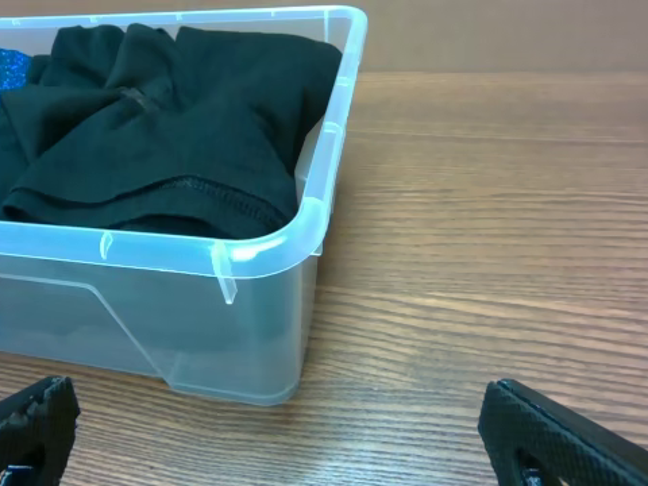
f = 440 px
Q1. does the spot at (153, 328) sit closer to the lens than the spot at (556, 150) does
True or false?
A1. True.

Q2. Quick one: depth of the spot at (46, 128), in inches?
A2. 7.4

Q3. Figure out whether the spot at (567, 350) or the spot at (593, 155) is nearer the camera.
A3. spot at (567, 350)

Q4. How far is the spot at (627, 224) beyond the spot at (442, 412) as seen from the camera, in inches?
A4. 4.3

Q5. Between the spot at (567, 350) and the spot at (153, 328), what's the distance, in inches?
A5. 9.2

